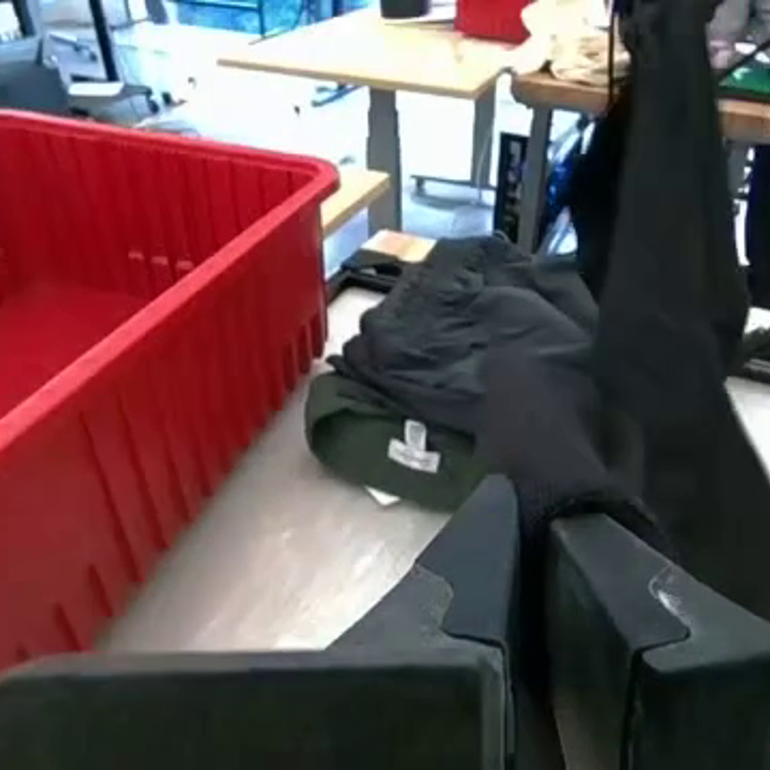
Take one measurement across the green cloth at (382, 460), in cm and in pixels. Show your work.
True span ≈ 7.3 cm
Edge pixels: (370, 486), (404, 417)
Span in pixels = sqrt((404 - 370)^2 + (486 - 417)^2) = 77 px
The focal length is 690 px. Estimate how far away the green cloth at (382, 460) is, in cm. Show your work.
Distance from the camera = focal length * true span / span in pixels = 690 * 7.3 / 77 = 65.4 cm
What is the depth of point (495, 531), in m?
0.084
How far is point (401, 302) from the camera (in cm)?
70.1
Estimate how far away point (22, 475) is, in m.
0.379
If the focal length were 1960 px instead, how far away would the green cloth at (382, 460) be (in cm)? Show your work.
Distance from the camera = focal length * true span / span in pixels = 1960 * 7.3 / 77 = 185.8 cm
